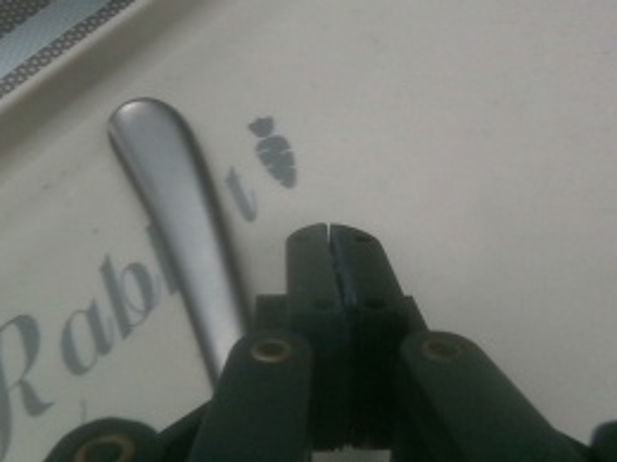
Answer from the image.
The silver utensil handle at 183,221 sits 11.7 cm from the camera.
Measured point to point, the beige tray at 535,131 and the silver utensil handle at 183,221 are 9.0 cm apart.
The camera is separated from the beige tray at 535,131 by 13.4 cm.
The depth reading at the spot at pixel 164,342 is 10.8 cm.
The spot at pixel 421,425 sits 6.4 cm from the camera.
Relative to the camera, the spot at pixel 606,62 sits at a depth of 14.3 cm.
